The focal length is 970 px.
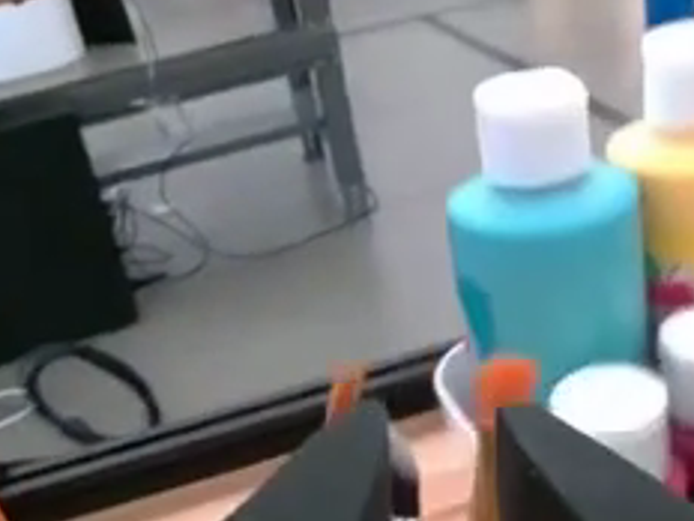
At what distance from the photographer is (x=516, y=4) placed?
4.712m

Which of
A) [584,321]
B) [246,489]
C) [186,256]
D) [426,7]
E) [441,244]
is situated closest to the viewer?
[584,321]

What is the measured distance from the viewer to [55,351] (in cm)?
235.4

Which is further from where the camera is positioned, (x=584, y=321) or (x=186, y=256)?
(x=186, y=256)

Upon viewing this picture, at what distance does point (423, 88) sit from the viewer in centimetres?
387.6

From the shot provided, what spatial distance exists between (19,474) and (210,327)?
6.628 feet

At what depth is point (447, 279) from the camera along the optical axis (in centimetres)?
241.2

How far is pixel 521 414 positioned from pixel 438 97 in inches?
145.66

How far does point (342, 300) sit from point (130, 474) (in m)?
2.018

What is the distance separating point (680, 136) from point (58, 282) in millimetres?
2280

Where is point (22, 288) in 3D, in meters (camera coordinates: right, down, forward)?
(-0.788, 0.070, 2.360)

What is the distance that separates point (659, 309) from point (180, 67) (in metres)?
2.392

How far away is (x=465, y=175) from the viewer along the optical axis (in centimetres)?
300.9

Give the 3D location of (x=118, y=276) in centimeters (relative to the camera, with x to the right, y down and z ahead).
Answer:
(-57.6, 4.3, 244.7)

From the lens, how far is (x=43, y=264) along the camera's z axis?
93.01 inches

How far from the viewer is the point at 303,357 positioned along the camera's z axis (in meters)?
2.199

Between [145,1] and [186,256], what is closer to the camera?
[186,256]

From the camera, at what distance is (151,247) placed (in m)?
2.832

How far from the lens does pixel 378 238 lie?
271.0 cm

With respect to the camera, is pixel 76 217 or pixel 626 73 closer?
pixel 76 217

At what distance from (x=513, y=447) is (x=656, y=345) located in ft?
0.596

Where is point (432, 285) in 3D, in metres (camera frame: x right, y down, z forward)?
(0.210, 0.064, 2.393)

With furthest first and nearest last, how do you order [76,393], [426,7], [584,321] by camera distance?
[426,7]
[76,393]
[584,321]
